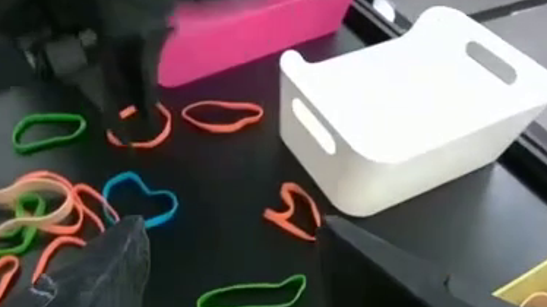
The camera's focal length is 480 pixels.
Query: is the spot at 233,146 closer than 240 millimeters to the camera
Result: No.
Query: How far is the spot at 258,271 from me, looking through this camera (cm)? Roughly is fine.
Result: I'd estimate 36 centimeters.
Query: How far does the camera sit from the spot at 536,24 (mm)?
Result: That's 2225 millimeters.
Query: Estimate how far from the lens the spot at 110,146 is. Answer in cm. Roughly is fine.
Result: Its depth is about 42 centimeters.
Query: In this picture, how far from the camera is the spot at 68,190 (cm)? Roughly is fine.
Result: The spot at 68,190 sits about 37 centimeters away.
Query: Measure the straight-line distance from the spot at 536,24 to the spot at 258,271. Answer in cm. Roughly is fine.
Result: That's roughly 226 centimeters.
